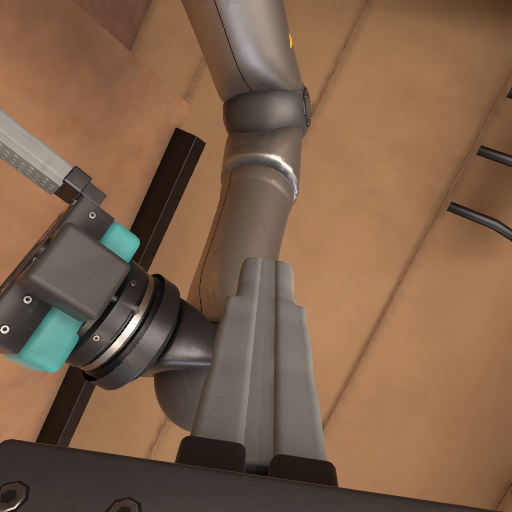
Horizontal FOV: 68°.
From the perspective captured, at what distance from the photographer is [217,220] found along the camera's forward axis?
12.17 inches

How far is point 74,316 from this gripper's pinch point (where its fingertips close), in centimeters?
9.1

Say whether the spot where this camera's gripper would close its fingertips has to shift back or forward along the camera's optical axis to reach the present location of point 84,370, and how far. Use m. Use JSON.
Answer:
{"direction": "forward", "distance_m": 0.041}

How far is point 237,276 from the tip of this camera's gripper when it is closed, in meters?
0.098

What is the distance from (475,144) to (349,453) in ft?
3.365

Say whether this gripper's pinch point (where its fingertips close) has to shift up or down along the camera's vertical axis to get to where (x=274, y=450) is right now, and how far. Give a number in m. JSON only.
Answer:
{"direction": "down", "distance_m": 0.029}

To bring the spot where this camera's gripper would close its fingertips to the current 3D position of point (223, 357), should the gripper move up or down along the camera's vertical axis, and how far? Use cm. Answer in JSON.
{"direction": "down", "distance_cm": 1.7}

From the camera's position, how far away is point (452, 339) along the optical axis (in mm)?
1134

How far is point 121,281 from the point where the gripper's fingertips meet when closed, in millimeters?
70

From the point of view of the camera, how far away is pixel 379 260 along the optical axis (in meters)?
1.213

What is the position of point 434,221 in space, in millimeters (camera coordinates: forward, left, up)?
(1156, -542, 105)

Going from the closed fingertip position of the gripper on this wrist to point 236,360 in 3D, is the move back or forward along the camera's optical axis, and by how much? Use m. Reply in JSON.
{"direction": "back", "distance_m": 0.070}

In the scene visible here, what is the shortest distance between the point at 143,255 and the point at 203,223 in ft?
2.359

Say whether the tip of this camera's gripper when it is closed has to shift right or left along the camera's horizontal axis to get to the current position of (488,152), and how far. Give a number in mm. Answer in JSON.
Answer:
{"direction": "right", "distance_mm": 513}

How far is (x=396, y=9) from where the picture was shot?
124.1cm

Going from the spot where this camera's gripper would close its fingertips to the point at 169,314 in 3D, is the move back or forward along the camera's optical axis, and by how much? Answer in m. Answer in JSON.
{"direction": "forward", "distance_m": 0.035}

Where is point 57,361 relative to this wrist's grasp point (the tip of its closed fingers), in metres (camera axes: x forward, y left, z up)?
(0.007, 0.096, -0.039)

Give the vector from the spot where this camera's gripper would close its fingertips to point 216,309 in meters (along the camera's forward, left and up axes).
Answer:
(0.087, 0.031, -0.027)

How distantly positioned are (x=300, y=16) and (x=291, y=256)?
849 millimetres

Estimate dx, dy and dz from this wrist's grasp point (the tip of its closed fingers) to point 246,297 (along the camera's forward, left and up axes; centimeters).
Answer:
(-3.9, 0.7, -0.5)
